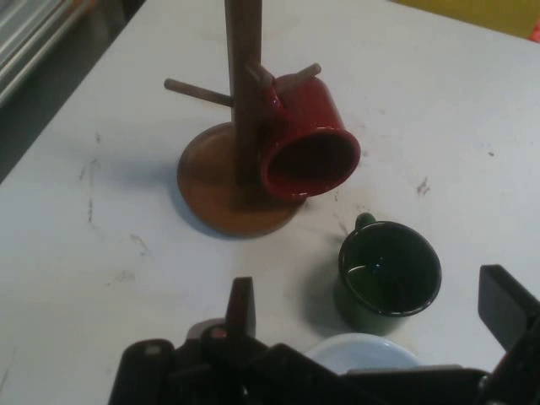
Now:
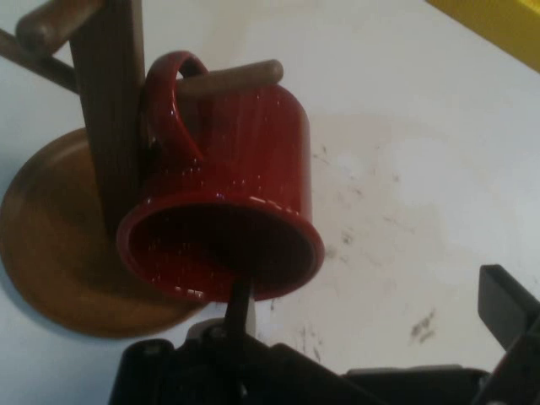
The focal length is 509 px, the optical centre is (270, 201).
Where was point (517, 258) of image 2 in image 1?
[467, 136]
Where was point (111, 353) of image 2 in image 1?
[262, 241]
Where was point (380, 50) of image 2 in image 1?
[347, 35]
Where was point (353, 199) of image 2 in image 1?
[361, 130]
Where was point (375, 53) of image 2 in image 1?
[344, 38]
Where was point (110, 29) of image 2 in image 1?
[251, 72]
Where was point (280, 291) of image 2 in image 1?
[342, 179]
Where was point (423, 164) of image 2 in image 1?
[395, 98]
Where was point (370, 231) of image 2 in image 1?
[377, 145]
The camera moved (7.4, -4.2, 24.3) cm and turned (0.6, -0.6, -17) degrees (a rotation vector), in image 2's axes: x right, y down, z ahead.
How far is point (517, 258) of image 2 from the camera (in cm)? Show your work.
Same point in image 1: (467, 136)
Lens distortion: small
With the camera's turn undone = (467, 136) rotated by (-0.6, 0.6, 17) degrees = (483, 202)
Shift in y = 202 - 258 = -56 px
Pixels from centre = 202 - 201 = 1 px
Depth = (focal length * move down - pixels from centre * move ahead) / shift = (509 * (-4.2) - 1 * 24.3) / (-56) = (-2137.8 - 24.3) / (-56) = -2162.1 / (-56) = 38.6 cm
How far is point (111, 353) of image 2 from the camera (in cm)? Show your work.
Same point in image 1: (262, 241)
Lens distortion: small
With the camera's turn undone = (262, 241) rotated by (-0.6, 0.6, 17) degrees = (255, 243)
Shift in x = 255 - 111 = 144 px
Pixels from centre = 255 - 270 = -15 px
Depth = (focal length * move right - pixels from centre * move ahead) / shift = (509 * 7.4 - (-15) * 24.3) / 144 = (3766.6 - (-364.5)) / 144 = 4131.1 / 144 = 28.7 cm
